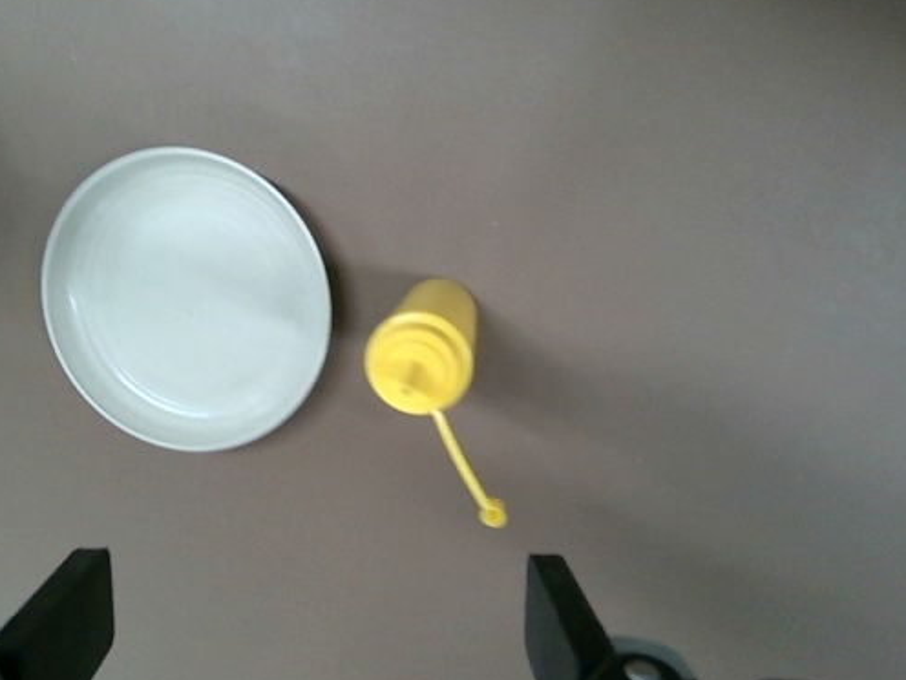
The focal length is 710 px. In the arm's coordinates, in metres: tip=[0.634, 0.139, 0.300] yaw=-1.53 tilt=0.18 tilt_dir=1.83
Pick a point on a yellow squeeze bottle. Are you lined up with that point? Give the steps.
Yellow squeeze bottle: at (419, 353)
Spot straight below the gripper: (403, 397)
Error right in the picture ≈ 0.007 m
Error up in the picture ≈ 0.020 m
Picture right, in the arm's axes = (cos(yaw), sin(yaw)) = (cos(-1.53), sin(-1.53)) = (0.041, -0.999)
Picture up, in the arm's axes = (-sin(yaw), cos(yaw)) = (0.999, 0.041)
Move = error right × picture right + error up × picture up = 0.007 × (0.041, -0.999) + 0.020 × (0.999, 0.041) = (0.020, -0.006) m
Target = tip + move = (0.634, 0.139) + (0.020, -0.006) = (0.654, 0.133) m
Length of the move = √(0.020² + (-0.006)²) = 0.021 m
Lined up (within 0.02 m)? 0.021 ≥ 0.02, so no
